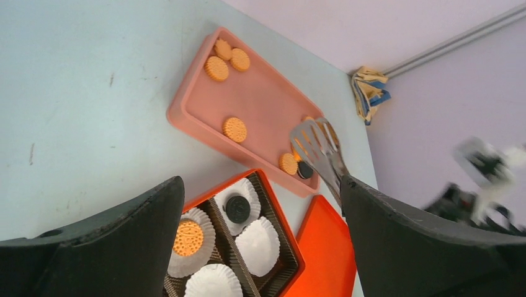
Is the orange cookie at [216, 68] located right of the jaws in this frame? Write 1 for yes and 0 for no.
0
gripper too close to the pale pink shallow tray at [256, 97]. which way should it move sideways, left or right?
Right
